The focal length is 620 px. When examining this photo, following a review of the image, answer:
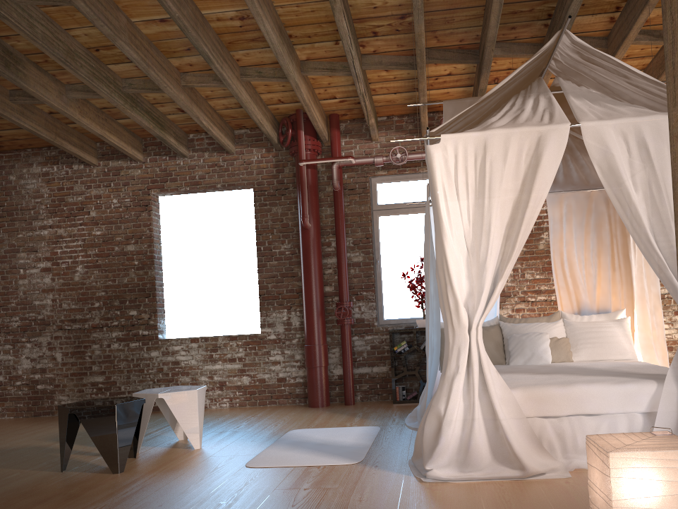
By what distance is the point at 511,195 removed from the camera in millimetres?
3818

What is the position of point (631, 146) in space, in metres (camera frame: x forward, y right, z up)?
(3.72, 1.75, 0.65)

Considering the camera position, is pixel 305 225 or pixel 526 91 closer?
pixel 526 91

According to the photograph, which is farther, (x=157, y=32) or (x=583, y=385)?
(x=157, y=32)

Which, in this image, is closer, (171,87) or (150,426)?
(171,87)

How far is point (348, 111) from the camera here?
7.37m

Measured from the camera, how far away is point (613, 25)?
560 centimetres

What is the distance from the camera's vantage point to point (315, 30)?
5.54 meters

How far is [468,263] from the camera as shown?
3862 mm

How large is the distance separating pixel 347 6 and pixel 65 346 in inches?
214

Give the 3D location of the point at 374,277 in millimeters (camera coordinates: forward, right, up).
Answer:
(7452, 425, -280)

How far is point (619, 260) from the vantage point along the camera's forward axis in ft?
19.0

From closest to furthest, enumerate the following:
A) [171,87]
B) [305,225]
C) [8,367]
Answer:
[171,87], [305,225], [8,367]

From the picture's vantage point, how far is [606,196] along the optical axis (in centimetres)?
585

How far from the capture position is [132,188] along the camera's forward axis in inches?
314

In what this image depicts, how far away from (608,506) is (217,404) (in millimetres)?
6109

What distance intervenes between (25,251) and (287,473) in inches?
222

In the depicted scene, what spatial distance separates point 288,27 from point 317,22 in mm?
250

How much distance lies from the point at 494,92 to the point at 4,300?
6.79m

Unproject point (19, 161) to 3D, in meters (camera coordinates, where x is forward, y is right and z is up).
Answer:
(8.23, -4.03, 1.16)

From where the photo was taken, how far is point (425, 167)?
7.43m

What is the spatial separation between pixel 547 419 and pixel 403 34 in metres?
3.59

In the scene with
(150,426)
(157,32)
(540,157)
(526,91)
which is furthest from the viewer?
(150,426)
